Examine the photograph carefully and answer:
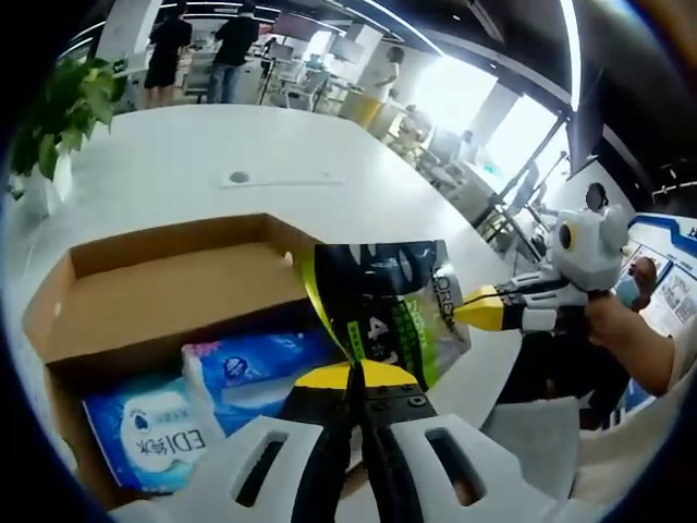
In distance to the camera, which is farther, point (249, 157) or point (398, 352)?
point (249, 157)

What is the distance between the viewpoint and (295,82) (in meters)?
3.315

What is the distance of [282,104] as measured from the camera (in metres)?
2.291

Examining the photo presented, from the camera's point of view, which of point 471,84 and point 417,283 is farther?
point 471,84

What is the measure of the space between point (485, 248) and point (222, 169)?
2.522 ft

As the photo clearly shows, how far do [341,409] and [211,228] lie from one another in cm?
26.7

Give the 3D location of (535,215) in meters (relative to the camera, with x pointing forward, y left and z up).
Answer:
(1.355, -1.372, 0.343)

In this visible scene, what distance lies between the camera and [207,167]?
0.372 meters

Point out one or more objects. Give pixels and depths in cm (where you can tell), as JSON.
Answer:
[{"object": "white table", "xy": [196, 153], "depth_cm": 38.6}, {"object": "open shoe box", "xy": [163, 294]}, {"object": "dark green-and-grey pouch", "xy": [387, 305], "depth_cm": 15.1}]

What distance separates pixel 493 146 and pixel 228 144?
16.151 ft

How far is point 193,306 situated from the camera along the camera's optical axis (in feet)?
0.468

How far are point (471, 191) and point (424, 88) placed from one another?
3.808 meters

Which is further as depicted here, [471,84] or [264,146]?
[471,84]

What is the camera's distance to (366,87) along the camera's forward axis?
8.478 ft

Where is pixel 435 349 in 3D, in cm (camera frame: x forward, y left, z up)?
(17.1, -6.4, -7.3)

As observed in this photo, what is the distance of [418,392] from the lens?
7.4cm

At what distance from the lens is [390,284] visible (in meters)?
0.159

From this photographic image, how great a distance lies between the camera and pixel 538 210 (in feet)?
4.598
